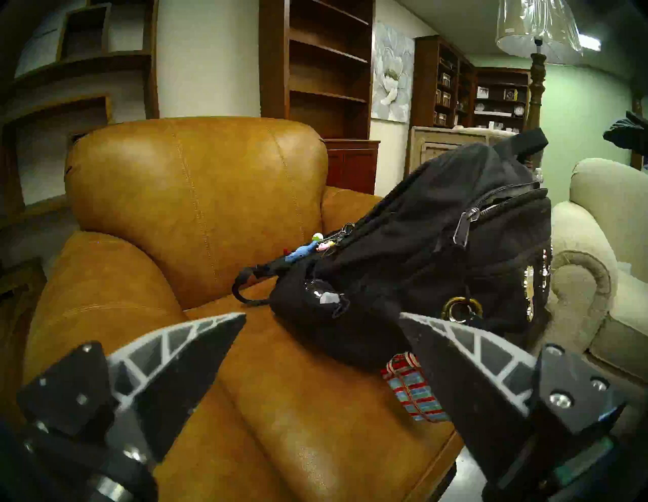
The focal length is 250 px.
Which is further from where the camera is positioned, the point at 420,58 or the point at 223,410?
the point at 420,58

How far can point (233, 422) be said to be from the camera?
22.7 cm

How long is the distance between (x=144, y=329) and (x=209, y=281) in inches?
12.56

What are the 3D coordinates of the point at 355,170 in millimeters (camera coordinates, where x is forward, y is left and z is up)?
(1984, -272, 642)

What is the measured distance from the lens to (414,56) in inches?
103.96

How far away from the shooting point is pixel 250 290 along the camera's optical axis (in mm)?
589

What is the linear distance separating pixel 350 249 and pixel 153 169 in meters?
0.52

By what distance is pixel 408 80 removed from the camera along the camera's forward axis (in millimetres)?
2679

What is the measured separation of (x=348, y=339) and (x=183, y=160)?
0.56 m

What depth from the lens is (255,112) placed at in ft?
5.51

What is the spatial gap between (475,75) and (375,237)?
4950 mm

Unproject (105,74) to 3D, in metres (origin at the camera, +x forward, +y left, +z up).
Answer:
(0.997, 1.175, 0.949)

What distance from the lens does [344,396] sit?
0.35m

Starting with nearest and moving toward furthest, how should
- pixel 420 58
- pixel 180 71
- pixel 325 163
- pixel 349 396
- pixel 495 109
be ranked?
pixel 349 396 < pixel 325 163 < pixel 180 71 < pixel 420 58 < pixel 495 109

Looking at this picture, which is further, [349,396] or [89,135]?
[89,135]

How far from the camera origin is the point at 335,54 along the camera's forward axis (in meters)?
1.68

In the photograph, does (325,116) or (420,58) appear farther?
(420,58)

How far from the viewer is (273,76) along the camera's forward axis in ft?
4.87

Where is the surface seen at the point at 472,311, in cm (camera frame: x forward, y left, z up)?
(21.1, -13.5, -5.6)

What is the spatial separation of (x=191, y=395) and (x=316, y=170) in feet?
2.76

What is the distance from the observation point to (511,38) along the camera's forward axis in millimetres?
668

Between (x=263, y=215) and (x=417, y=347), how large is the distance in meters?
0.63

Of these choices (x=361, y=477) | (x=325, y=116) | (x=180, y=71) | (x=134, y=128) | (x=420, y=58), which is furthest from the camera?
(x=420, y=58)
